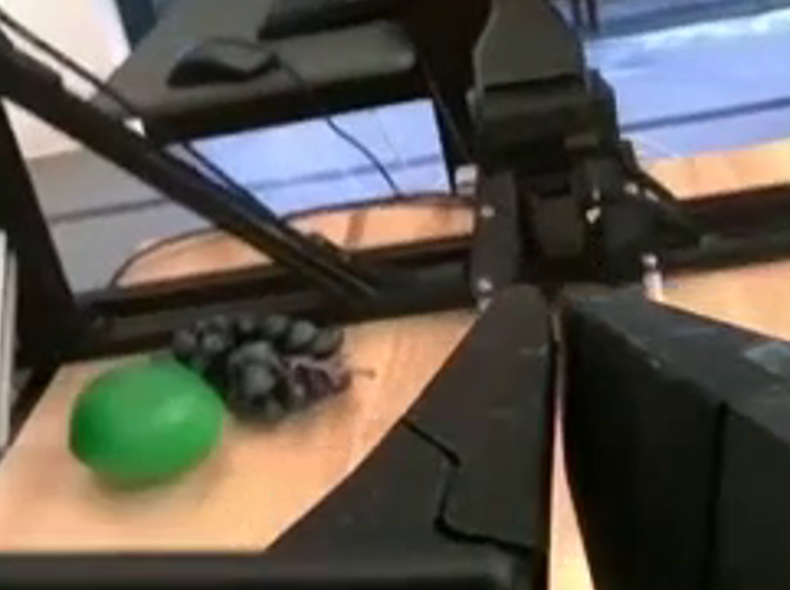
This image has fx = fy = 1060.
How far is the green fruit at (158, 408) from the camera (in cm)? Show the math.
Physical size ≈ 7.2 cm
Endpoints: (96, 472), (193, 374)
Apparent size = sqrt((193 - 96)^2 + (472 - 374)^2) = 138 px
Distance = focal length * physical size / apparent size = 1060 * 7.2 / 138 = 55.3 cm
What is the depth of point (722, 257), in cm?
69.0
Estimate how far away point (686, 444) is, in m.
0.07
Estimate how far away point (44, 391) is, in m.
0.72
